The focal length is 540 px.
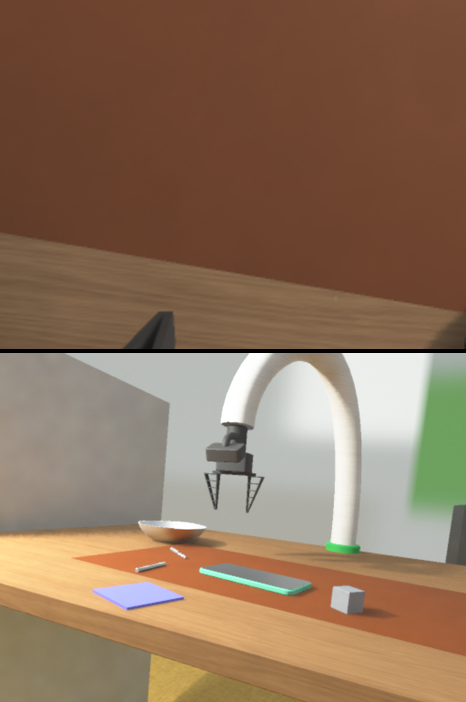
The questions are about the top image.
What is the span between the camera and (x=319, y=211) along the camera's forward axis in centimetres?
21.0

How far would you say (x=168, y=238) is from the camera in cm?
22.1

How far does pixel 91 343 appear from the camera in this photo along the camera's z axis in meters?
0.249

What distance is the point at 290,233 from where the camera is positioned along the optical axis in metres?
0.215
